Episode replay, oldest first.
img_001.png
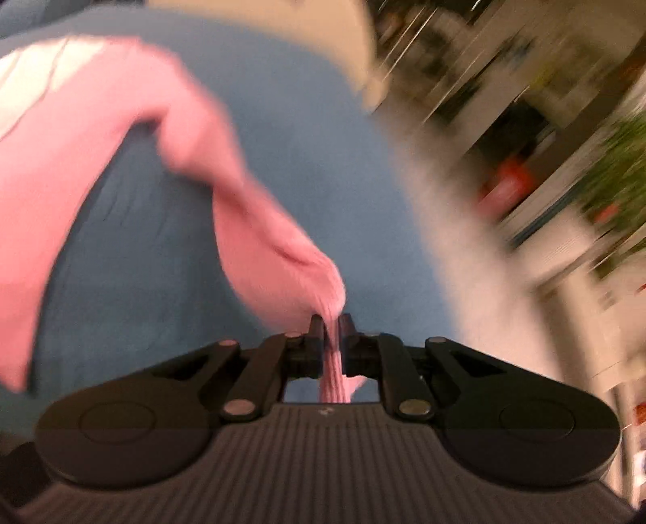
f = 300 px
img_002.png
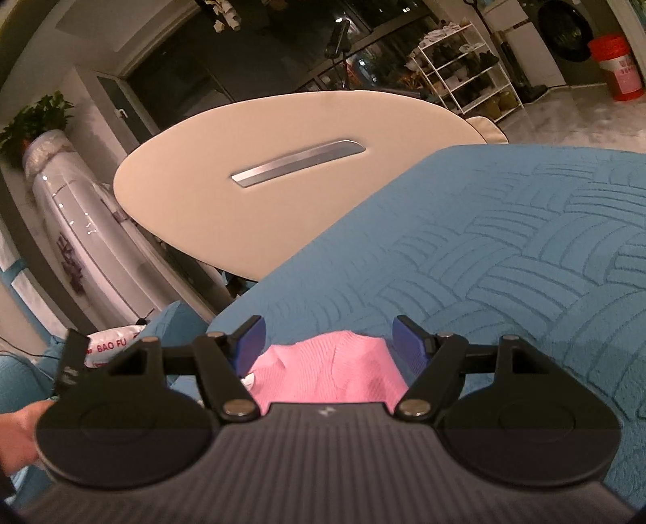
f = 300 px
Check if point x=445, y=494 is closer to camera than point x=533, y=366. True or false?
True.
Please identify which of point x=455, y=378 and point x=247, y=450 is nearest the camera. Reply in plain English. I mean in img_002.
Going with point x=247, y=450.
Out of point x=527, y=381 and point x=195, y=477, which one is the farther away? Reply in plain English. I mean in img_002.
Point x=527, y=381 is the farther one.
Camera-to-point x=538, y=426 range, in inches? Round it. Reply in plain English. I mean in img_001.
2 inches.
